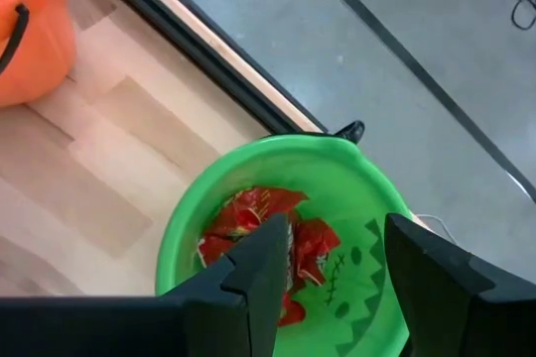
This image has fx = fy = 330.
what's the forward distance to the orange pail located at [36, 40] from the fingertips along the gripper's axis For the fingertips to be even with the orange pail located at [36, 40], the arm must advance 5.1 inches.
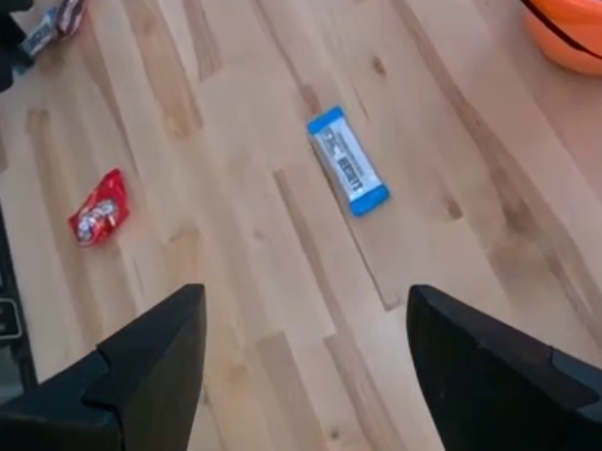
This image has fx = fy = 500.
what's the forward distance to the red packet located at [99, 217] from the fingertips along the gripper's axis For the fingertips to be even with the red packet located at [99, 217], the arm must advance 15.3 inches.
